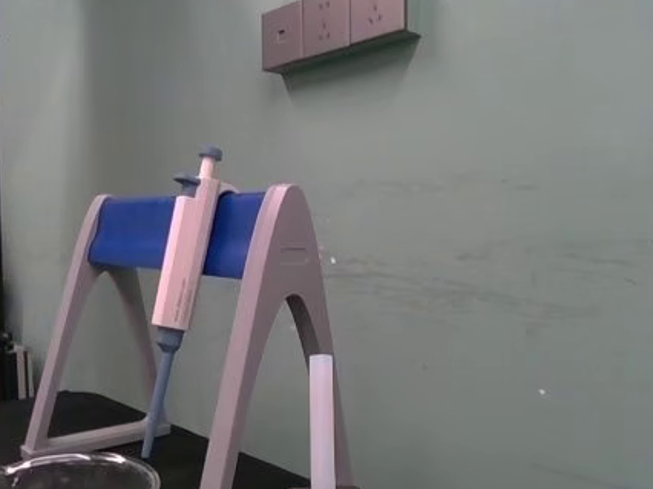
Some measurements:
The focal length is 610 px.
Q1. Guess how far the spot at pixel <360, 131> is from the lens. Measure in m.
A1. Approximately 0.865 m.

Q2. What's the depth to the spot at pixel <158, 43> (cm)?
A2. Somewhere near 119.8 cm.

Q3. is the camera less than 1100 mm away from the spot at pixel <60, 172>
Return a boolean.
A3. False

